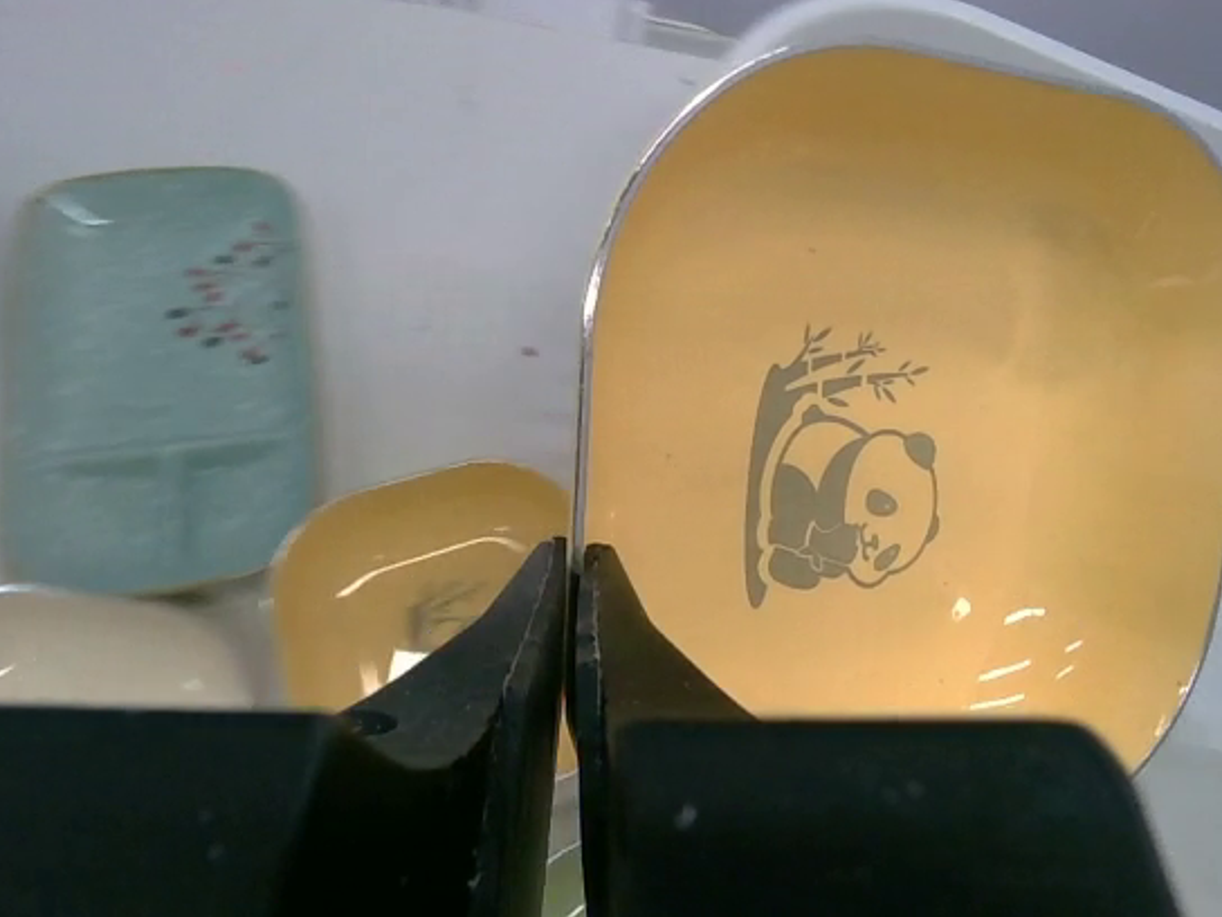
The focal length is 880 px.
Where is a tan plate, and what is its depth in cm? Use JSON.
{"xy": [389, 572], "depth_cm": 40.6}
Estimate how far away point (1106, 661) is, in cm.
20.3
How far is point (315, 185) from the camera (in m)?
0.472
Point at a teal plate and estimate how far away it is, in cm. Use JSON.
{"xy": [158, 421], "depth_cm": 41.2}
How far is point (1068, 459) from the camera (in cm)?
21.3
